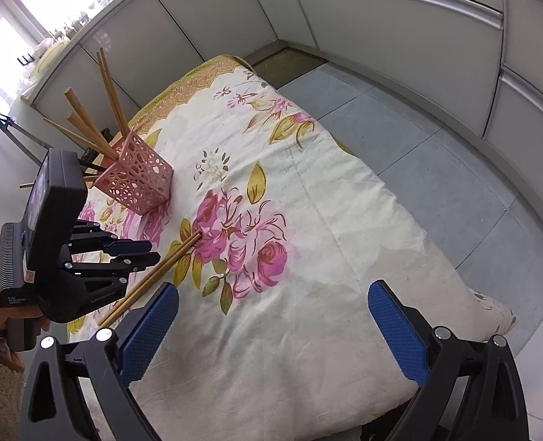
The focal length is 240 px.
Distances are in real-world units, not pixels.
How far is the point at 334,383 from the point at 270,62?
132.6cm

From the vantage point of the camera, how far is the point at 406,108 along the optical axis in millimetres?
597

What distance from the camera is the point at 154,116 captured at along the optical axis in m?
0.50

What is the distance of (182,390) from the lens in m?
0.18

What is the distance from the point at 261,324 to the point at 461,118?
0.63 metres

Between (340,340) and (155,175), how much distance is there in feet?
1.00

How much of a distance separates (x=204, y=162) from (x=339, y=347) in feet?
0.94

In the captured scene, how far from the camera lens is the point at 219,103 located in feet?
1.27

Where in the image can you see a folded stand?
[25,147]

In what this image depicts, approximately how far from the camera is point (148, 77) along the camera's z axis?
2.912 ft

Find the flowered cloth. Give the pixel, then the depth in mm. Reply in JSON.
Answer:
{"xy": [315, 203], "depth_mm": 214}

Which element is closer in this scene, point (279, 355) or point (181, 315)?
point (279, 355)

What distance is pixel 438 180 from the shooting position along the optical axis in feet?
1.54

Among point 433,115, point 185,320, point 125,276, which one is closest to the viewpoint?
point 125,276

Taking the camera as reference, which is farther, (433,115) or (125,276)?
(433,115)

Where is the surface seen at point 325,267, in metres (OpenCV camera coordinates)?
(0.043, 0.038, 0.184)

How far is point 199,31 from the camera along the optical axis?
822 millimetres

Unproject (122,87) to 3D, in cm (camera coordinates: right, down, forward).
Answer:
(-73.4, -65.0, 85.2)

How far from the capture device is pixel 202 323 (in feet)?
0.69
